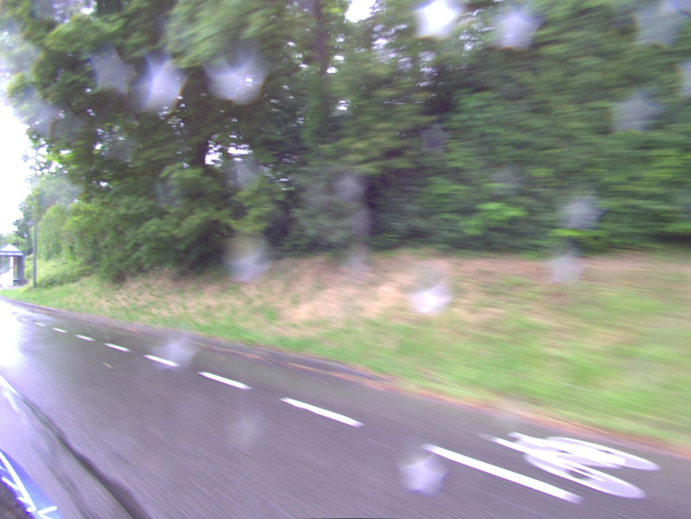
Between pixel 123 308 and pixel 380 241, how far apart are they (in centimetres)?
876

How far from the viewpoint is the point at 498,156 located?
774cm

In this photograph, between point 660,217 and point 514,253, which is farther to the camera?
point 514,253

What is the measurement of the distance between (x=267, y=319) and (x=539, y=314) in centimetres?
540

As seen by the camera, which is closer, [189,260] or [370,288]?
[370,288]

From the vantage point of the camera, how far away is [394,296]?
7918mm

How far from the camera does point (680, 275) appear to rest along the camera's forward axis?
5602mm

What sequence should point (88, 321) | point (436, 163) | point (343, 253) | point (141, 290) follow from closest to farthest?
1. point (436, 163)
2. point (343, 253)
3. point (88, 321)
4. point (141, 290)

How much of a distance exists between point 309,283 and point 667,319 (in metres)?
6.84

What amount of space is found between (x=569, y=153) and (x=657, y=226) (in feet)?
5.34

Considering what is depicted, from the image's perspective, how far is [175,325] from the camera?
1043 cm

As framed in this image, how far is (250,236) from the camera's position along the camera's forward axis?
12458 millimetres

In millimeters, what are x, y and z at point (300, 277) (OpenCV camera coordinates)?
(-1099, 419, 10637)

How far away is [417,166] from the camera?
28.9 ft

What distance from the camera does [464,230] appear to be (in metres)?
8.14

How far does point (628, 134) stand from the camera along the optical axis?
6.14 m

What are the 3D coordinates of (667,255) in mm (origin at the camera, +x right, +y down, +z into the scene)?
(4591, -53, 6056)

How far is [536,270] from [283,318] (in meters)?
4.98

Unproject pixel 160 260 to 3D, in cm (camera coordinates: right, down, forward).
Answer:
(-620, 2, 1456)

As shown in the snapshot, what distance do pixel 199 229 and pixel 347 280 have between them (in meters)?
4.96

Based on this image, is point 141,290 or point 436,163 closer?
point 436,163

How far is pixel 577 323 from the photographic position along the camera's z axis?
5697mm

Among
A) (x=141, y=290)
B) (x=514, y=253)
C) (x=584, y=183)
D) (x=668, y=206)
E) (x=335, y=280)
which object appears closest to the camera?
(x=668, y=206)
